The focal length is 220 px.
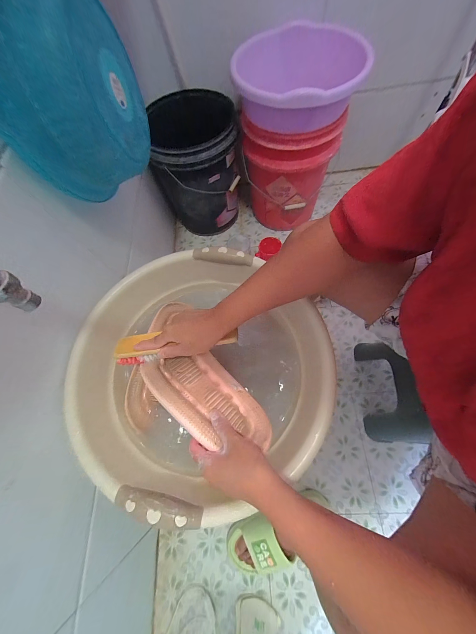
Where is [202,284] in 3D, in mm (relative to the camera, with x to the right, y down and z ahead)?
(-78, -72, 491)

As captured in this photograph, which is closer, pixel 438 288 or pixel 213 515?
pixel 438 288

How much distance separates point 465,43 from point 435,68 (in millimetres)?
82

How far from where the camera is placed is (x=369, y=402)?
69.4 centimetres

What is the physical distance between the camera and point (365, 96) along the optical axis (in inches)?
30.51

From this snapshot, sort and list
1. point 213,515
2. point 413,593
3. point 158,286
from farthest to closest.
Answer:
point 158,286, point 213,515, point 413,593

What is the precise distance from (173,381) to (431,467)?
1.406 feet

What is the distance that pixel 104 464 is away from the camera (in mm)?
315

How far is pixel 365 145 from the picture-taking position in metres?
0.943

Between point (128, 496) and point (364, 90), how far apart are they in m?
1.242

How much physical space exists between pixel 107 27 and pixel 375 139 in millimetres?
1014

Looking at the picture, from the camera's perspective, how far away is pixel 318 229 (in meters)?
0.282

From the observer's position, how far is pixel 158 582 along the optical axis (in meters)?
0.578

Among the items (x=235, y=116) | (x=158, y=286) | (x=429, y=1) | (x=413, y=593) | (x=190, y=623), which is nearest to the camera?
(x=413, y=593)

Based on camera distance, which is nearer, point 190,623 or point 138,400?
point 138,400

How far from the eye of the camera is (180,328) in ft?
1.064

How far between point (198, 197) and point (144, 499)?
847mm

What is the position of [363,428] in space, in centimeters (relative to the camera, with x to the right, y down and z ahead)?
(37.9, 33.8, 67.3)

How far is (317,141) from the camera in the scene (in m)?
0.627

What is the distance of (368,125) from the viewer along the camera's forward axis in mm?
869

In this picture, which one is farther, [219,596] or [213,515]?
[219,596]

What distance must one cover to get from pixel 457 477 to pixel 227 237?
3.176 feet

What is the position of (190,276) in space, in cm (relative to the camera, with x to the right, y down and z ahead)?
(-10.0, -8.6, 46.8)
